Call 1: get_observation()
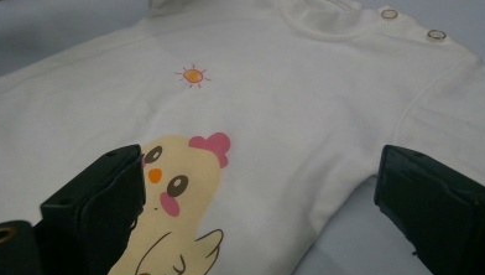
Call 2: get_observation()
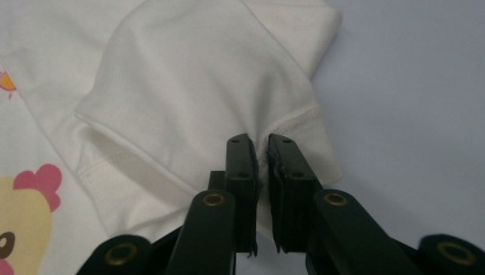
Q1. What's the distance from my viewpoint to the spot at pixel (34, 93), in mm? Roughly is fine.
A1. 158

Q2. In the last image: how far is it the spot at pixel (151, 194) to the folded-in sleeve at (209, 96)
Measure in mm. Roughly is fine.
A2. 50

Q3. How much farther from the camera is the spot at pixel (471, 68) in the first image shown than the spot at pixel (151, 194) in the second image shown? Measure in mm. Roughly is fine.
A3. 73

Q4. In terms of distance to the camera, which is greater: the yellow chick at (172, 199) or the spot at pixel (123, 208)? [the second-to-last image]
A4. yellow chick at (172, 199)

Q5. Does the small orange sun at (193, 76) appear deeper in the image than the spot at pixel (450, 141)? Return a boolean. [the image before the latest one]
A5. True

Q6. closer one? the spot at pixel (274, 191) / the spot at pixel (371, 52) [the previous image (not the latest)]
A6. spot at pixel (274, 191)

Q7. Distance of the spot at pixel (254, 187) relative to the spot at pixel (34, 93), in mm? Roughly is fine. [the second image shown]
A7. 158

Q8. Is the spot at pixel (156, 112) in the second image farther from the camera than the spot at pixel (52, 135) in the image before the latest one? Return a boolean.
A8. False

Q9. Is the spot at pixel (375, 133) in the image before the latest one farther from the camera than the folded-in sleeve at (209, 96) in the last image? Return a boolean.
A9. True

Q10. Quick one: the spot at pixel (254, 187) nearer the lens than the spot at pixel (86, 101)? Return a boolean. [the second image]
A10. True

